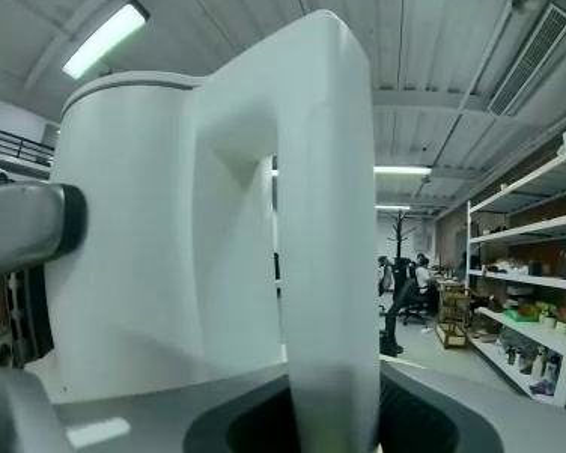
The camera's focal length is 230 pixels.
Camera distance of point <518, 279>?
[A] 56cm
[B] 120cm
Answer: [B] 120cm
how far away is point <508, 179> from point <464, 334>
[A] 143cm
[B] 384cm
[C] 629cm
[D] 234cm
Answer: [D] 234cm
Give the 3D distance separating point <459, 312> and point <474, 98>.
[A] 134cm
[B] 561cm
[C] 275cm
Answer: [C] 275cm
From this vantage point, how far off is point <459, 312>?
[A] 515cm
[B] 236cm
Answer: [B] 236cm
